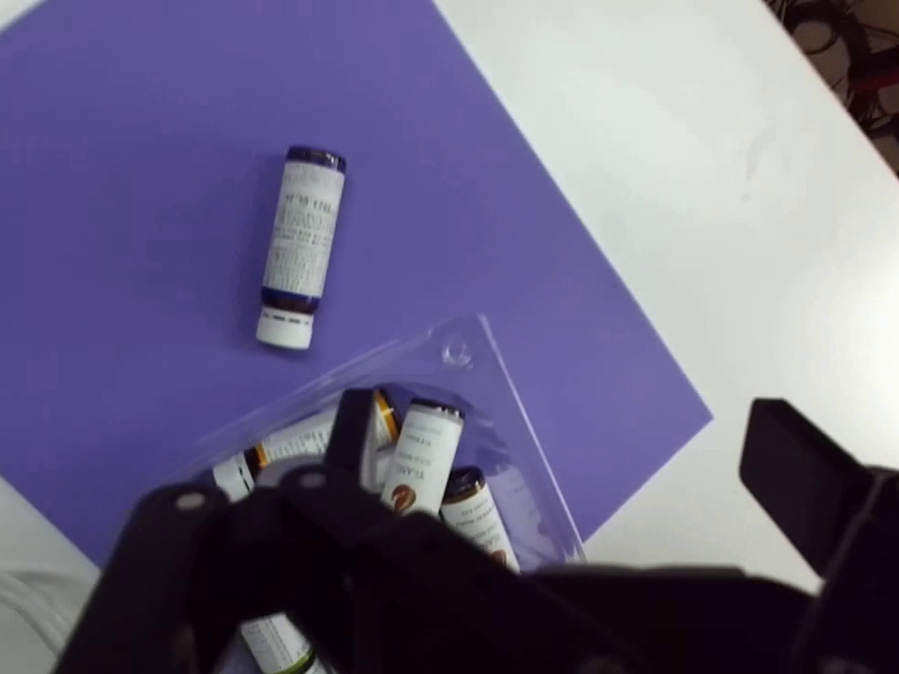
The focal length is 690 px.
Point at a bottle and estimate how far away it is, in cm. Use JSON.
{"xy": [313, 174], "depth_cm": 26.7}
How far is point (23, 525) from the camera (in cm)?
27.9
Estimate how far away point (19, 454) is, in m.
0.275
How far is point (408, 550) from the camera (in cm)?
9.0
